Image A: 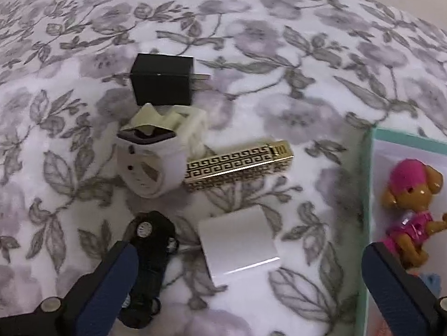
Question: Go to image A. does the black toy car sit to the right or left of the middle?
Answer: Left.

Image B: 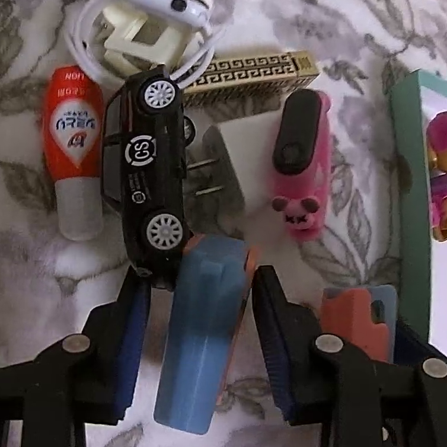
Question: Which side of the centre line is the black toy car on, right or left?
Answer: Left.

